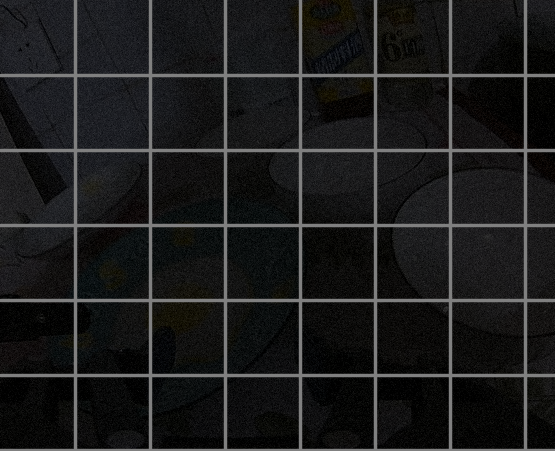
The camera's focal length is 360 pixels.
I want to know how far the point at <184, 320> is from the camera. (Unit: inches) 9.7 inches
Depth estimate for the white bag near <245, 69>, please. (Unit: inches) 17.6 inches
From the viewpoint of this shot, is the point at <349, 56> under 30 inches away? yes
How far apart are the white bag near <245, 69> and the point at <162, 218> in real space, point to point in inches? 9.5 inches
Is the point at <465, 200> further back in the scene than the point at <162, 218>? no
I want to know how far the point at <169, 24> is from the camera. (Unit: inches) 17.1 inches
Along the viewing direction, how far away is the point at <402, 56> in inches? 16.0 inches
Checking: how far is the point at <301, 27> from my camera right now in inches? 15.6 inches
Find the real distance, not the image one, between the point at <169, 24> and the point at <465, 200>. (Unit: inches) 17.1 inches
